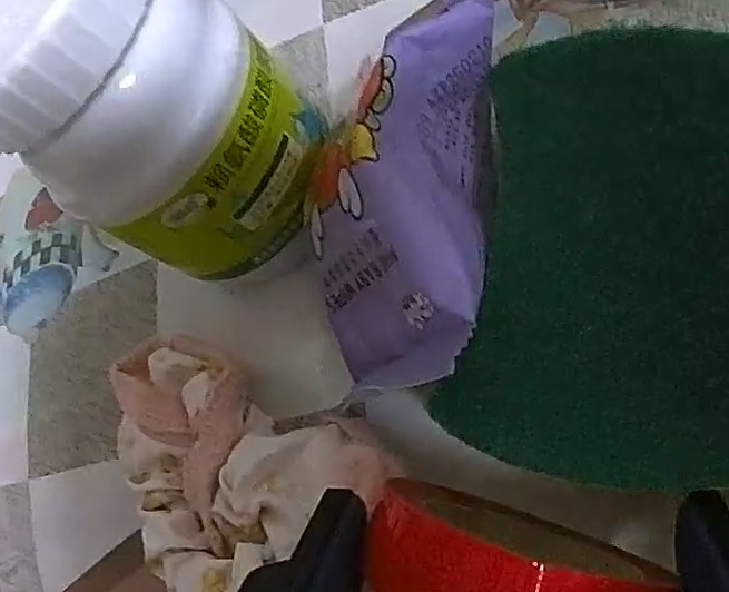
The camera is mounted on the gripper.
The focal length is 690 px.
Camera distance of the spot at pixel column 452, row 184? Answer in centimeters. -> 13.6 cm
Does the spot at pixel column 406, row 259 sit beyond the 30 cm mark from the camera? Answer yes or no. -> No
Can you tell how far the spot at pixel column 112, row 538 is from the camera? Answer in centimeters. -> 19.0 cm
